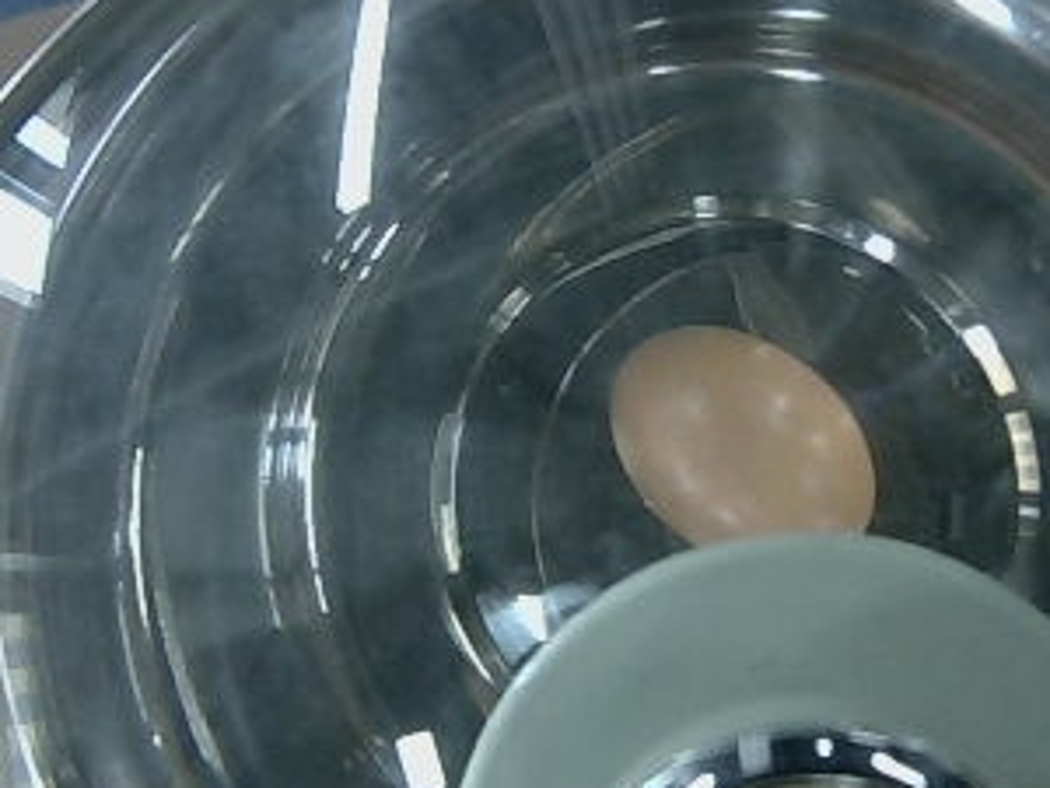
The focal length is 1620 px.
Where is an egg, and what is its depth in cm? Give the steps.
Location: (736, 446)
Edge pixels: (615, 442), (856, 421)
Size in pixels = √((856 - 615)² + (442 - 421)²) = 242 px
Real size ≈ 4.6 cm
Distance = focal length × real size / size in pixels = 1620 × 4.6 / 242 = 30.8 cm
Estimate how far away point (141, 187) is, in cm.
22.4
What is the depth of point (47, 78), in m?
0.210
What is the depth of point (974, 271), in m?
0.274
